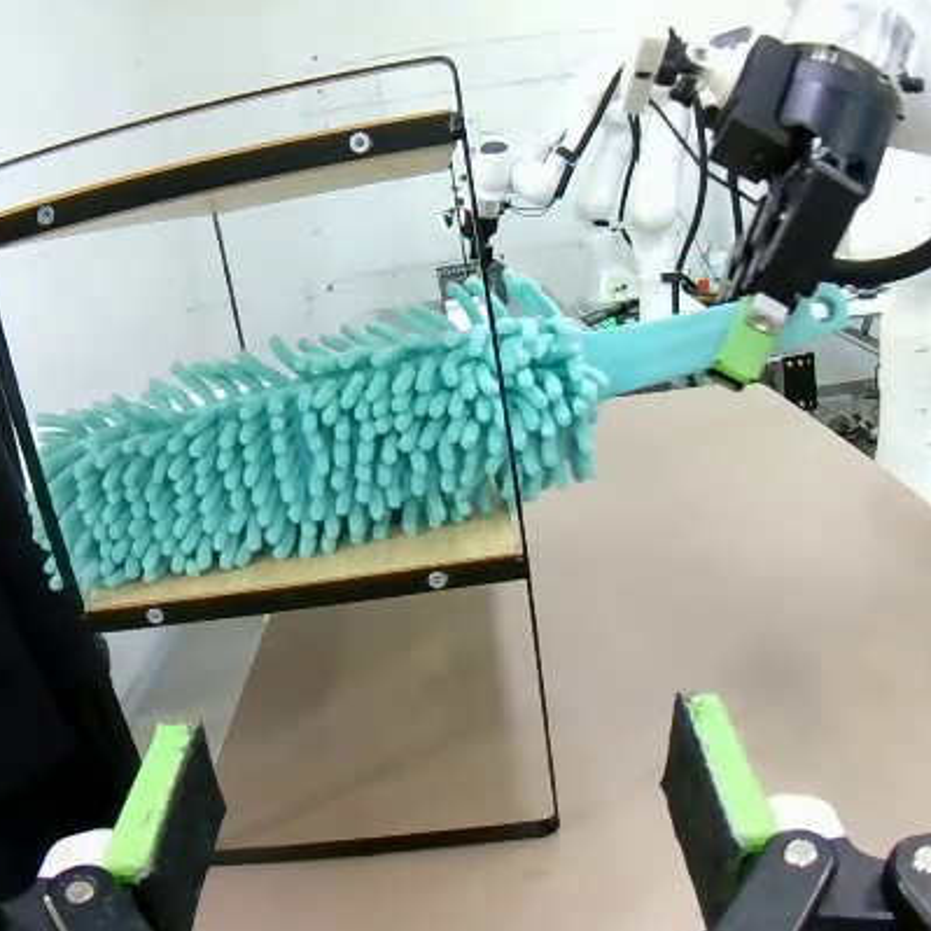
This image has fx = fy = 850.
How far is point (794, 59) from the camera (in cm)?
36.3
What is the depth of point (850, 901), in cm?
8.2
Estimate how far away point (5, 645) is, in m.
0.544
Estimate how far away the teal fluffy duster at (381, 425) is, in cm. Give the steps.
True span: about 25.9 cm
Edge pixels: (59, 516), (589, 367)
Apparent span = sqrt((589 - 59)^2 + (516 - 367)^2) = 551 px
Depth = focal length * true span / apparent span = 850 * 25.9 / 551 = 40.0 cm
